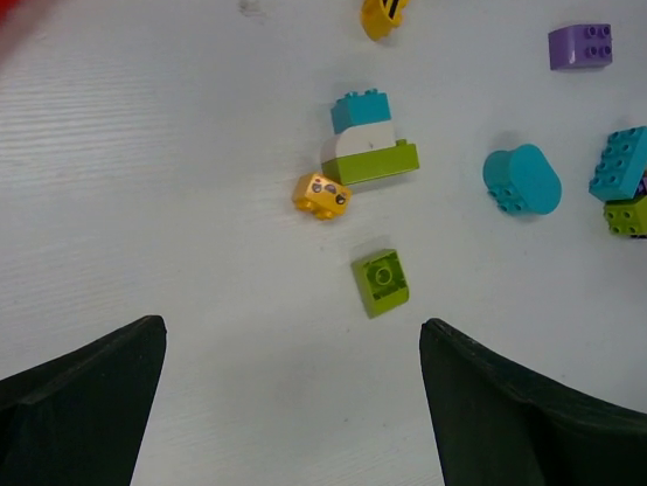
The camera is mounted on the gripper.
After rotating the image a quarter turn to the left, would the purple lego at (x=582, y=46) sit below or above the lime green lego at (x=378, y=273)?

above

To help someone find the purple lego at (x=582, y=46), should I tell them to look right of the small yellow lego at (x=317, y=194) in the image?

yes

